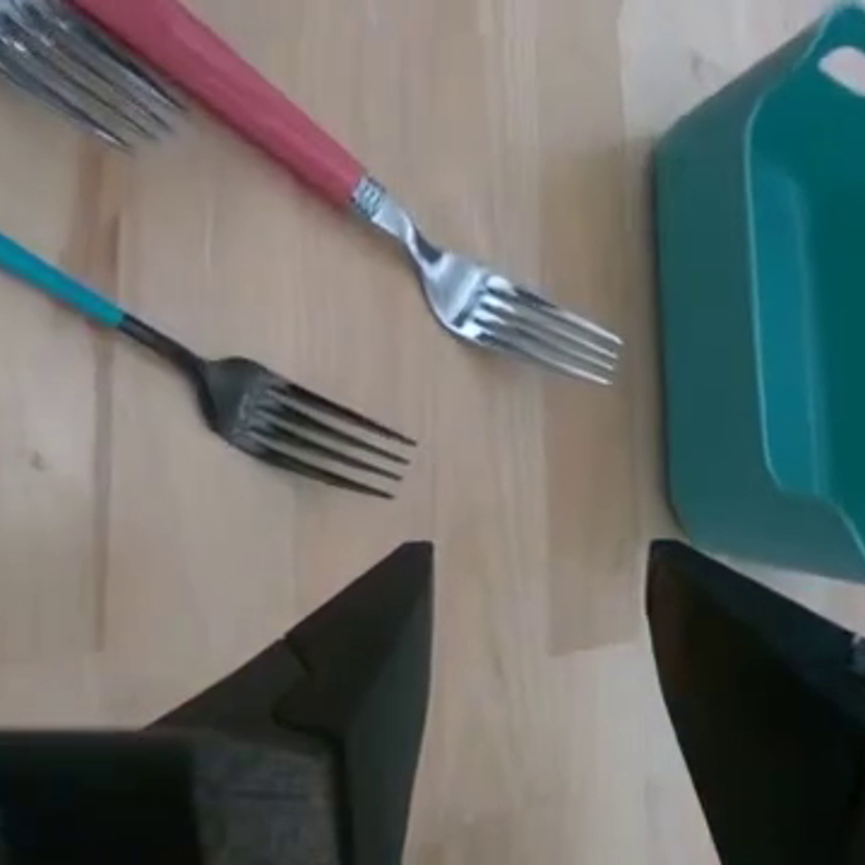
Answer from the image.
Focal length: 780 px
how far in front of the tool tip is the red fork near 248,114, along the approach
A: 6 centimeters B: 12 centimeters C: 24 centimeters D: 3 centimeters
B
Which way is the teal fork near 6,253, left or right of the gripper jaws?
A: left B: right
A
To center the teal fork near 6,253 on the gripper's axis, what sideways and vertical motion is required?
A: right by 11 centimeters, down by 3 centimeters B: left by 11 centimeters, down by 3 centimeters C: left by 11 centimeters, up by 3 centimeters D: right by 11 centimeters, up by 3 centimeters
C
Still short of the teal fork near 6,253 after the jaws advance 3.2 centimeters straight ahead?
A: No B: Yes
B
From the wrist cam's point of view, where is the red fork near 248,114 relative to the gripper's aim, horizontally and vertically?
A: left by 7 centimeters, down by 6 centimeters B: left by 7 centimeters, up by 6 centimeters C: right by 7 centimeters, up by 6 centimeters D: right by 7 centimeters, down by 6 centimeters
B
